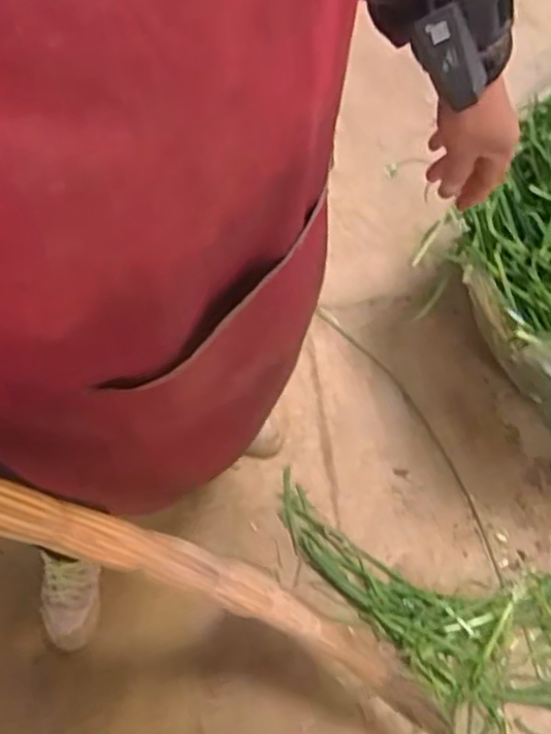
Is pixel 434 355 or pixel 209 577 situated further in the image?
pixel 434 355

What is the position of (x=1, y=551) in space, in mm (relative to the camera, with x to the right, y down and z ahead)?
(-437, 298, 1095)

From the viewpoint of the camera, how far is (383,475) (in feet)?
3.891

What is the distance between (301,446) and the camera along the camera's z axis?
1.207 metres

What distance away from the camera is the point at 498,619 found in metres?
1.075

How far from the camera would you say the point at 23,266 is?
291 mm

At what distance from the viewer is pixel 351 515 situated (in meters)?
1.158

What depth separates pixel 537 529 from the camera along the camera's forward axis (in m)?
1.143

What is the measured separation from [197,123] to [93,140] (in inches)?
1.80

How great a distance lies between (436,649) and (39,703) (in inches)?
24.48

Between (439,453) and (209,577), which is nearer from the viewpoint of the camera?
(209,577)

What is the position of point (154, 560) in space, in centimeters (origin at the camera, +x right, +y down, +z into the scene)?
(-11.8, 19.0, 66.8)

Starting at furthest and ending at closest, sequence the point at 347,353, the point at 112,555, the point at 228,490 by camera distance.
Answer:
the point at 347,353
the point at 228,490
the point at 112,555

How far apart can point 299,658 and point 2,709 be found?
1.535 ft

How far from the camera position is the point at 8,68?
0.232 m

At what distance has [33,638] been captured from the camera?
1080mm

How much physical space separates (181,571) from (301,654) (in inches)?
17.77

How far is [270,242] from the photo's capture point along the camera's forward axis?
43.5 cm

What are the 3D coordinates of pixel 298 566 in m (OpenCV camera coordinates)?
(0.038, 0.328, 1.121)

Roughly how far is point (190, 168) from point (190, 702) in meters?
0.942

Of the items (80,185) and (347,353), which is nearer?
(80,185)

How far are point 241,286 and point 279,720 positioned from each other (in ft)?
2.677

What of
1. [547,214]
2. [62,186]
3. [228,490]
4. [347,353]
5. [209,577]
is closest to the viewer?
[62,186]
